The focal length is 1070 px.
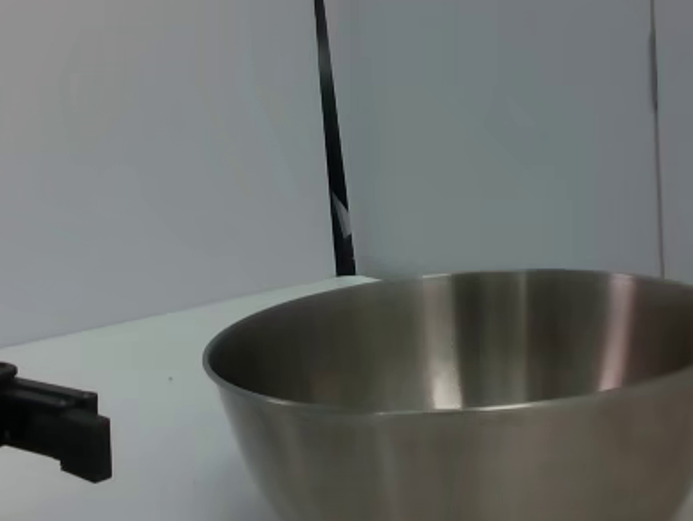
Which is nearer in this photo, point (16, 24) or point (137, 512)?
point (137, 512)

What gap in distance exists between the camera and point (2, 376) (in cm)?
36.2

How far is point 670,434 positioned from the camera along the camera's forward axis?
0.377 m

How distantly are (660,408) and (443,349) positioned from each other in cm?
20.3

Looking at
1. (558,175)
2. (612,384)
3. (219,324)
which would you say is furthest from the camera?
(219,324)

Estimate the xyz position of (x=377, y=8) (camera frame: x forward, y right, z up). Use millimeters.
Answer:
(970, 28, 225)

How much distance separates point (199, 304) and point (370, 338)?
1.577 feet

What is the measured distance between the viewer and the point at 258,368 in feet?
1.652

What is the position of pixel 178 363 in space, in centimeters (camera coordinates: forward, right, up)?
(80.9, -12.7, -7.8)

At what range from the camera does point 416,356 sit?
0.561 metres

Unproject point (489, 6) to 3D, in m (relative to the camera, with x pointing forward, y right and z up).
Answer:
(0.834, 0.109, 0.194)

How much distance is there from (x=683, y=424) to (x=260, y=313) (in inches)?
8.55

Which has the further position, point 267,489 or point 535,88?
point 535,88

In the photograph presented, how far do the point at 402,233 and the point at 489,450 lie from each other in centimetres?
65.8

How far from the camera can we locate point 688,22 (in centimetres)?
67.3

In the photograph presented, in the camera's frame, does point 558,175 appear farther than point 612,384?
Yes

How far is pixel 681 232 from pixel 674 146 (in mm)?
56

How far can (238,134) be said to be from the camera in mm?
1017

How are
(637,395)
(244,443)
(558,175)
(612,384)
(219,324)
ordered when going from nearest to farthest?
(637,395)
(244,443)
(612,384)
(558,175)
(219,324)

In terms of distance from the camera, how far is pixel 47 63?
908 millimetres

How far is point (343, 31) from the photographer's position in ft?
3.380

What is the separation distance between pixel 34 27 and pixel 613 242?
0.501 metres

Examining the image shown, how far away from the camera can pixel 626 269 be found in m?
0.759
